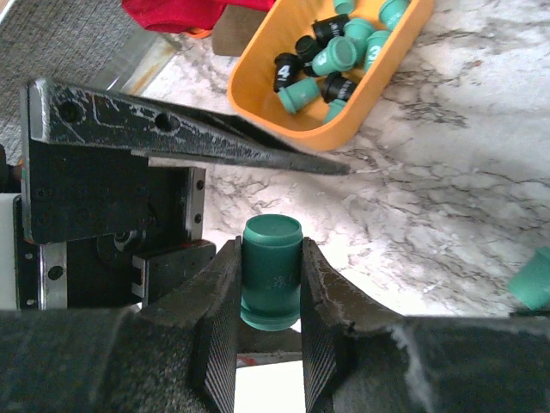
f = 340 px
> For this image, determine the depth of the spot at 473,249. Use inches. Return JSON.
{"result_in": 11.5}
> Of the two, the spot at 94,200 and the spot at 335,204, which is closest to the camera? Return JSON.
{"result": "spot at 94,200"}
> Distance of the spot at 473,249 relative to the spot at 94,200 (inches)? Return JSON.
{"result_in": 11.5}
